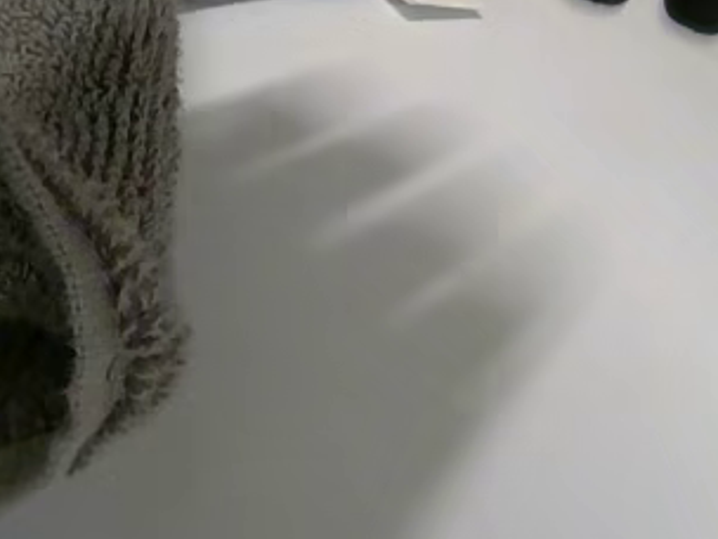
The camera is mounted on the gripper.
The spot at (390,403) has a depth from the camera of 22 centimeters.
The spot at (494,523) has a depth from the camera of 21 centimeters.
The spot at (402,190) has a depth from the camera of 25 centimeters.
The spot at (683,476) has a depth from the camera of 26 centimeters.
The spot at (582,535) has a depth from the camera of 23 centimeters.
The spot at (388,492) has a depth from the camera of 20 centimeters.
